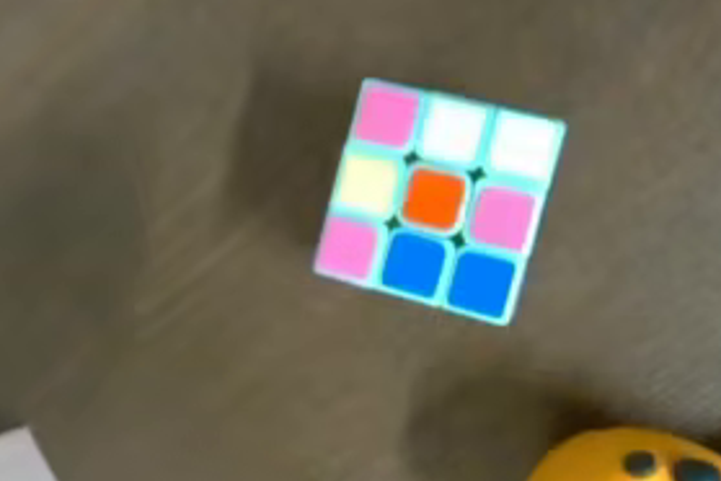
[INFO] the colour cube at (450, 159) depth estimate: 23 cm.
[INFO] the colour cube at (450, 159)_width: 5 cm.
